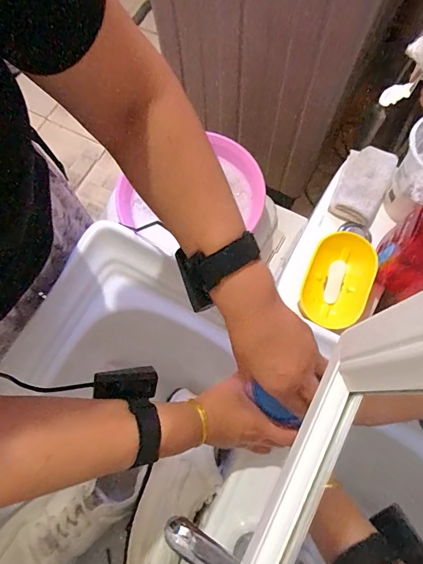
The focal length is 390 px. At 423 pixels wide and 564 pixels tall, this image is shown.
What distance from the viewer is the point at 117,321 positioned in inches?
24.55

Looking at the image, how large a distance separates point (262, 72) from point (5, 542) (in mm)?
1078

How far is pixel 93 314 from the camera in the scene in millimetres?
626

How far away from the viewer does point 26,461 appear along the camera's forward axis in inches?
11.64

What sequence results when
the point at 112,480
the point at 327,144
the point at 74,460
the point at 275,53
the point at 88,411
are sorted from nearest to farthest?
the point at 74,460
the point at 88,411
the point at 112,480
the point at 275,53
the point at 327,144

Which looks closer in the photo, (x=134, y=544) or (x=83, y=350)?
(x=134, y=544)

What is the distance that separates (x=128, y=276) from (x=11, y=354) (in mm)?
234

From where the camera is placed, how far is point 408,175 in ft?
1.869

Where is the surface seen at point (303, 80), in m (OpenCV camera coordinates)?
(0.239, -0.525, 1.003)

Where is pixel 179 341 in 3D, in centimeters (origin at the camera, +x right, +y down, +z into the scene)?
(-5.1, 9.5, 61.2)

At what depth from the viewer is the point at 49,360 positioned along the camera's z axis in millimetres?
631

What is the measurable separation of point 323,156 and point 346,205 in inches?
26.68

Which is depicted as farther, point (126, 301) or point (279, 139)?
point (279, 139)

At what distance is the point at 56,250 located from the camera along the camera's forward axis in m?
0.581

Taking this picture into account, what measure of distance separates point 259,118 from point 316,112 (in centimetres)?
16.5

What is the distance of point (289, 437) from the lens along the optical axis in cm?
45.2

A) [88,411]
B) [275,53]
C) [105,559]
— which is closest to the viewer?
[88,411]

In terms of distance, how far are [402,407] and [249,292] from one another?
0.171m

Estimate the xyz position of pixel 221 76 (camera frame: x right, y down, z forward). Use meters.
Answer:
(0.026, -0.556, 1.043)

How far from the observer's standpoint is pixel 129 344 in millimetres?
625

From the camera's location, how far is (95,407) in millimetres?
369

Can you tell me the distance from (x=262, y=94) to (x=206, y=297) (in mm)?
849

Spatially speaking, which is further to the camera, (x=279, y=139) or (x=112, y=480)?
(x=279, y=139)
